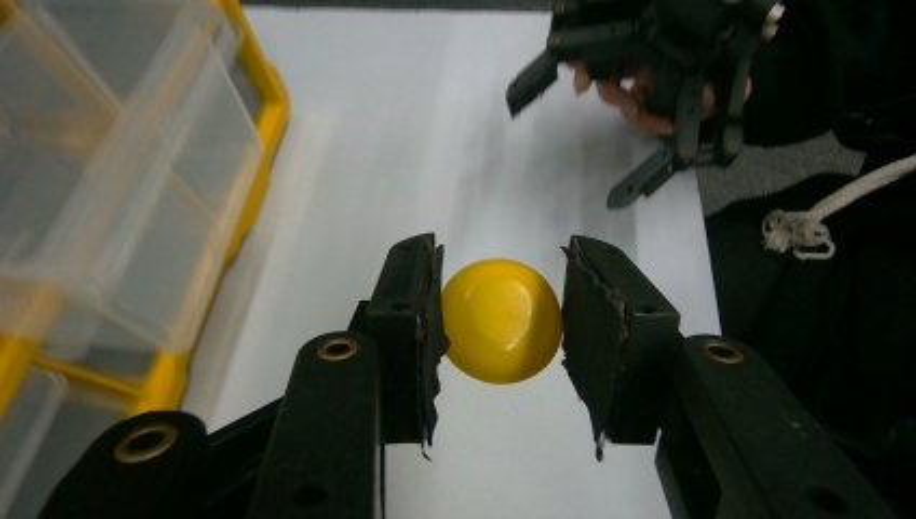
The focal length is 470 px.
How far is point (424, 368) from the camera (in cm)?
7.6
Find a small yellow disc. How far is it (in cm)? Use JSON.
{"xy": [500, 308], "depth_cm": 8.9}
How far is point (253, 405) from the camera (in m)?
0.299
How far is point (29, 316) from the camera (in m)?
0.168
